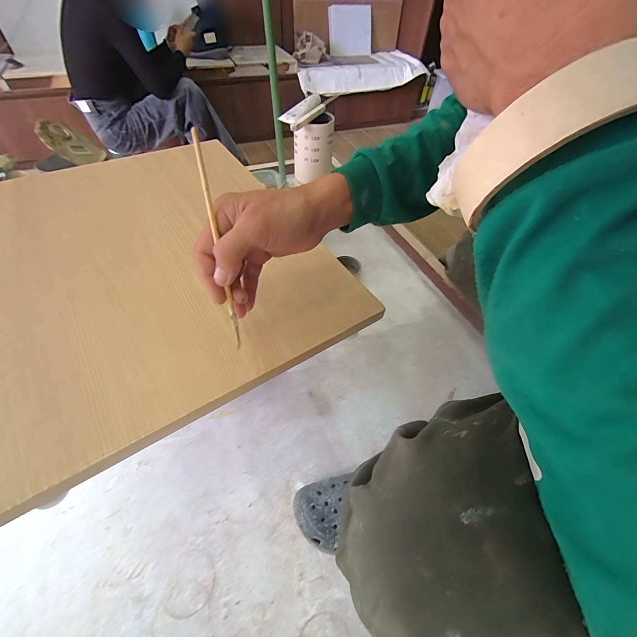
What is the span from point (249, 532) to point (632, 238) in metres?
0.598

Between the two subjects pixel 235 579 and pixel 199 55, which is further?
pixel 199 55

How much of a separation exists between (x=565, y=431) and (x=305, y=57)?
8.671 ft

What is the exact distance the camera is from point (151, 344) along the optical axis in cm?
31.7

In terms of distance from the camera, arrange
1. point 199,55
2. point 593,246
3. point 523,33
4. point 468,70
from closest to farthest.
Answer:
point 593,246, point 523,33, point 468,70, point 199,55

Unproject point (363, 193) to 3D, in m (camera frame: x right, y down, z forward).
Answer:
(0.041, -0.113, 0.277)

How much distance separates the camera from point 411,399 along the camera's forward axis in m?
0.668

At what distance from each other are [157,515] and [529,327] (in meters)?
0.626

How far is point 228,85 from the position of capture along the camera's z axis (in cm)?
185.3

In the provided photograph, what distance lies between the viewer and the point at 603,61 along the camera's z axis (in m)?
0.104

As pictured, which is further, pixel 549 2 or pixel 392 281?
pixel 392 281

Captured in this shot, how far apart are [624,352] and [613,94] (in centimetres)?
8.5

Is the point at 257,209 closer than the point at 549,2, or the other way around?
the point at 549,2

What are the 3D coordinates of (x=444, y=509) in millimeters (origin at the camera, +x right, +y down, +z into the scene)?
(55, 83, 133)

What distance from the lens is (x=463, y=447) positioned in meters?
0.153

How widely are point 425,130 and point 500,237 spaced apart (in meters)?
0.198

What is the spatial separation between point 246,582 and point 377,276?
754 millimetres

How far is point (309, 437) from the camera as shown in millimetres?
606

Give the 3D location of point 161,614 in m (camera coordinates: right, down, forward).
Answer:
(-0.228, 0.430, 0.445)

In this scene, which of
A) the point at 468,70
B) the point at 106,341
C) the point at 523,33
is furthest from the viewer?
the point at 106,341

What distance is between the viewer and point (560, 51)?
0.121 m

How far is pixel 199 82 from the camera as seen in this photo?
5.863ft

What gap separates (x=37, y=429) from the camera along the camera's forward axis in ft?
0.846
